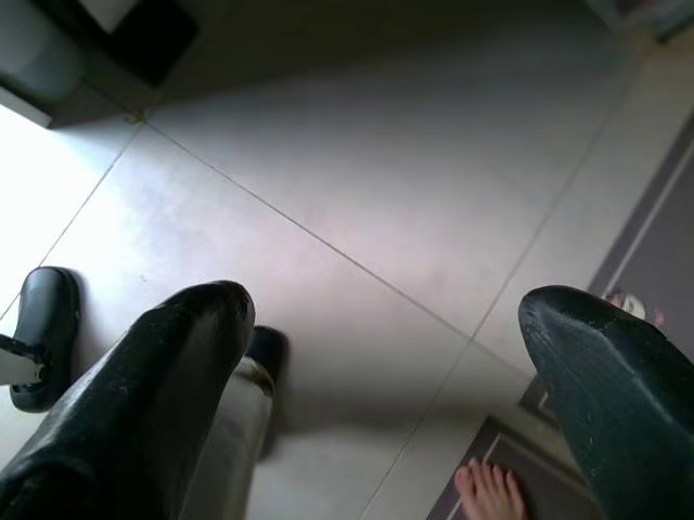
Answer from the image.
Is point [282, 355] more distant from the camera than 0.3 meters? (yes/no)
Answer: yes
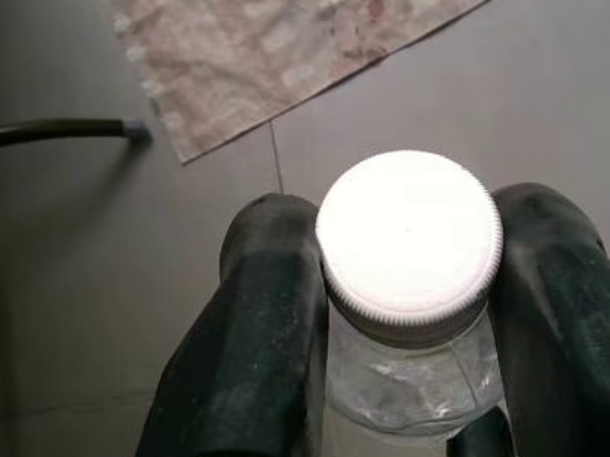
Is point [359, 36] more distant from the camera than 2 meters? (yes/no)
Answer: no
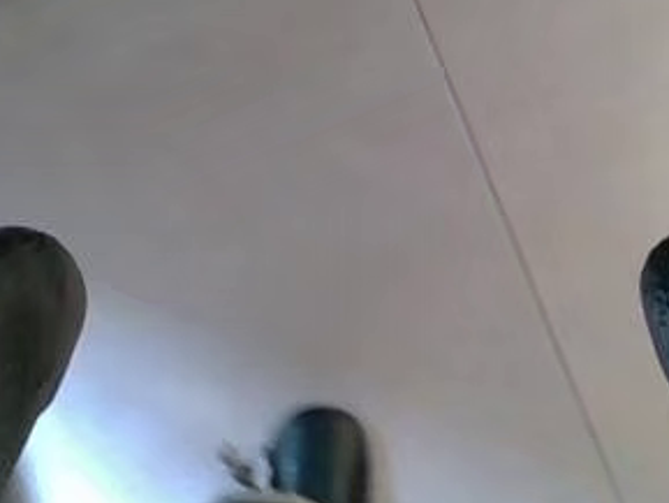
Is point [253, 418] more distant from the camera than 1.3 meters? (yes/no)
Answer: no
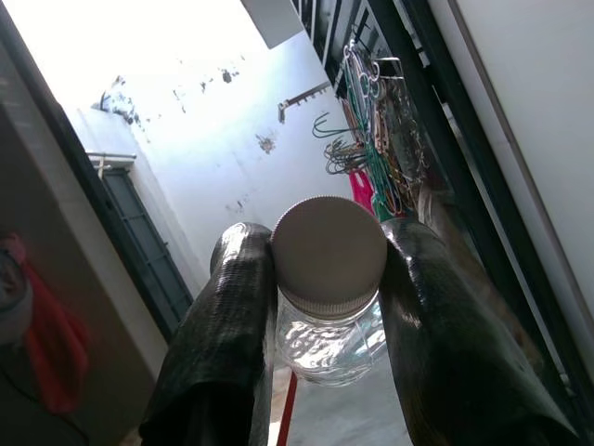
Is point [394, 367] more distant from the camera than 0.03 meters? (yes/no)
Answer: yes
